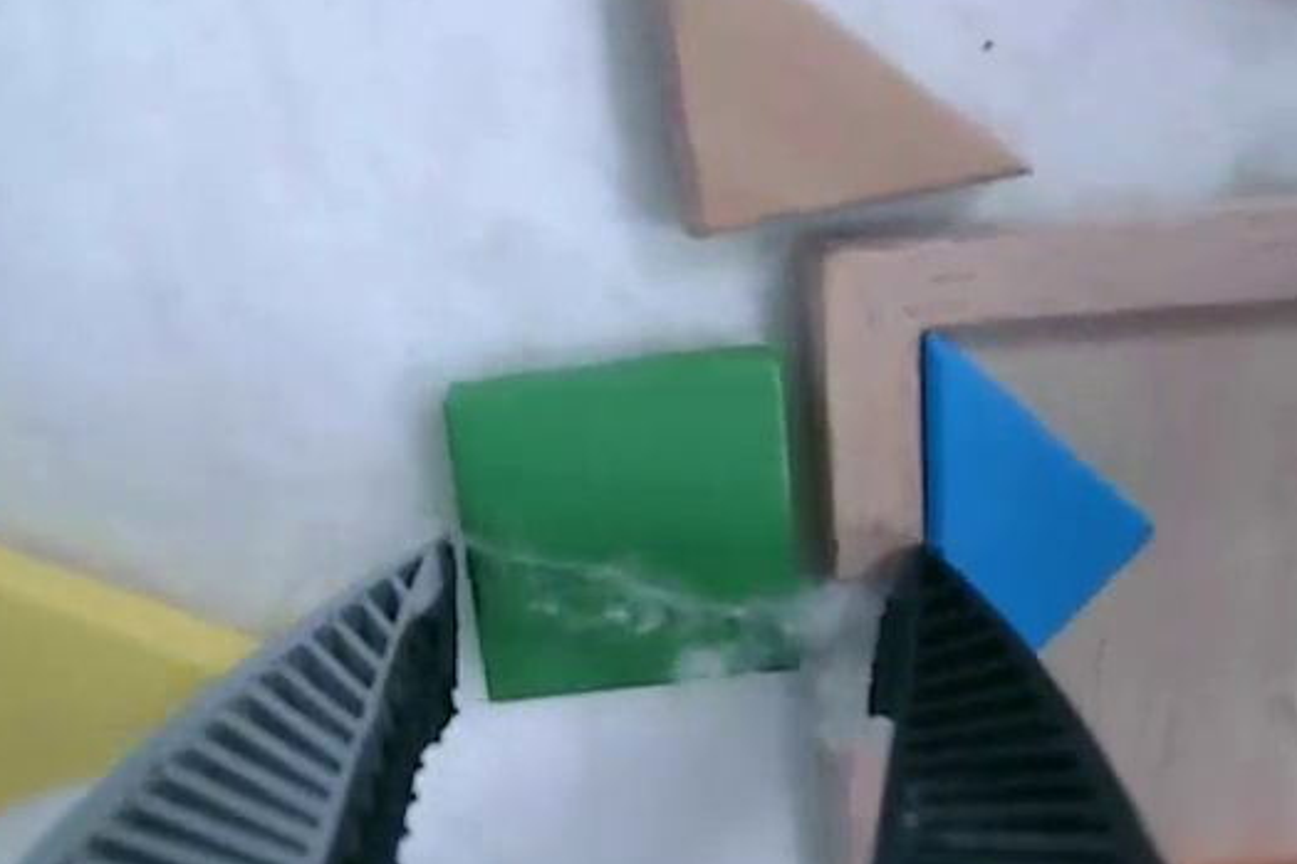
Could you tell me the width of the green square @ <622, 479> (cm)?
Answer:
The width of the green square @ <622, 479> is 3.5 centimeters.
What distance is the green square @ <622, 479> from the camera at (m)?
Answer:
The range from the camera to the green square @ <622, 479> is 0.116 meters.
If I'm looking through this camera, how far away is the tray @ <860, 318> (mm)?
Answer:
The z-distance from the camera to the tray @ <860, 318> is 117 millimeters.
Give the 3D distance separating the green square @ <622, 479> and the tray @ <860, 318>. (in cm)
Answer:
The distance from the green square @ <622, 479> to the tray @ <860, 318> is 3.0 centimeters.
